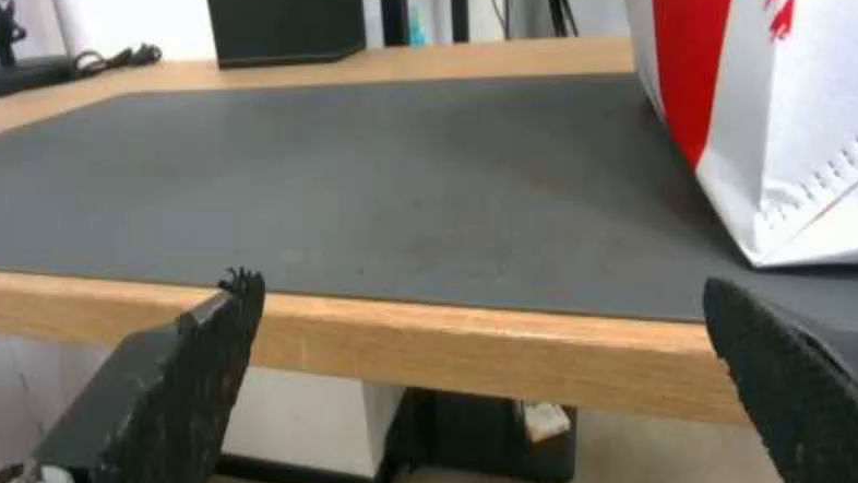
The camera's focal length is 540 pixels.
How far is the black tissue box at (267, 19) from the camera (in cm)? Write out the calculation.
Actual span ≈ 23.0 cm
Edges: (211, 25), (363, 11)
Span in the image = sqrt((363 - 211)^2 + (25 - 11)^2) = 153 px
Distance = focal length * actual span / span in the image = 540 * 23.0 / 153 = 81.2 cm
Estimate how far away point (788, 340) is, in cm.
9.7
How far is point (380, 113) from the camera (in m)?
0.513
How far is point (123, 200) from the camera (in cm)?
39.3
